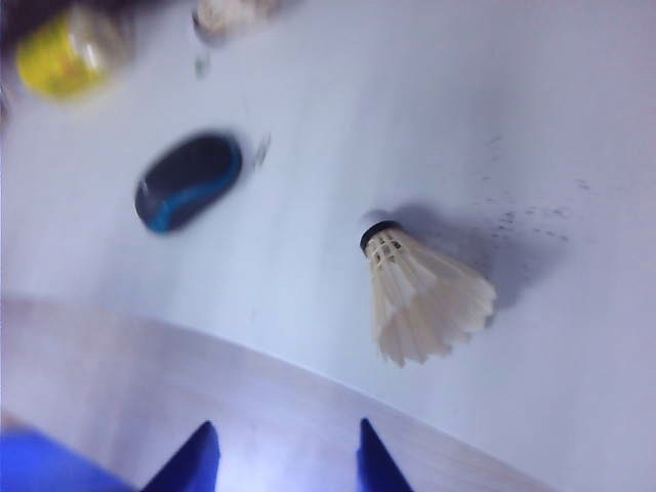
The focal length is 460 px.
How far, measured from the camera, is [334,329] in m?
0.288

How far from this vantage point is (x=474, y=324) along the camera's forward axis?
0.246 metres

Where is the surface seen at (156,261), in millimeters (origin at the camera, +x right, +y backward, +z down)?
(-147, -387, 14)

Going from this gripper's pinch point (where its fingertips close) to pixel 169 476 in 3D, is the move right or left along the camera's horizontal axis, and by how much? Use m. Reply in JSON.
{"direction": "left", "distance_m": 0.018}

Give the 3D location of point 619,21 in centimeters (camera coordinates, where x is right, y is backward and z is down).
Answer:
(15.2, -24.7, -11.9)

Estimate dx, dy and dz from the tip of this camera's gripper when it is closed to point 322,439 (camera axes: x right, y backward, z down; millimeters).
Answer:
(1, -241, 103)

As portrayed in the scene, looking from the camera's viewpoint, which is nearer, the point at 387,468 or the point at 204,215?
the point at 387,468

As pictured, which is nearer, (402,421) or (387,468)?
(387,468)

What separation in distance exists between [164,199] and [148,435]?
0.727 ft

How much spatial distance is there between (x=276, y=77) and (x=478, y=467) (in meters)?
0.310

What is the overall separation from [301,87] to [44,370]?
427mm

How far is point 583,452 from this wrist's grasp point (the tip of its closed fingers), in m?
0.175

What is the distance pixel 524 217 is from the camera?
24.7 centimetres

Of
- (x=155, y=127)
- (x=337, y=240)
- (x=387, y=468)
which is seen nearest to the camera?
(x=387, y=468)

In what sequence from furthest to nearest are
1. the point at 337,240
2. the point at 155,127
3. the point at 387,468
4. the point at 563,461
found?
the point at 155,127 > the point at 337,240 > the point at 563,461 > the point at 387,468

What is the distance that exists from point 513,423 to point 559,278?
74 millimetres

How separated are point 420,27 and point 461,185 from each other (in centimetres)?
12.0

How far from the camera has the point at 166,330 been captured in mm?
443

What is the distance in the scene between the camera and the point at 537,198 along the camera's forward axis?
0.807ft

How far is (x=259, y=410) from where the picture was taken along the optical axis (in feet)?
1.211

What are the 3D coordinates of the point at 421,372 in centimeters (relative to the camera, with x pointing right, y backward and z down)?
(4.8, -25.5, 7.0)

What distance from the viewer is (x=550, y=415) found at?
0.219 m

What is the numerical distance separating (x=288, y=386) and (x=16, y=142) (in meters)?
0.470

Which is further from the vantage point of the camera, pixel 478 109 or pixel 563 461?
pixel 478 109

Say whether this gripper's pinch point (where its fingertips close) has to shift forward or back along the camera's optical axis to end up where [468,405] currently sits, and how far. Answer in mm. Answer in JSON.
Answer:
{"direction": "forward", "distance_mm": 143}

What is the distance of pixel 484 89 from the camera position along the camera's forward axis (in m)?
0.276

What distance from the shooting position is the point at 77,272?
439 mm
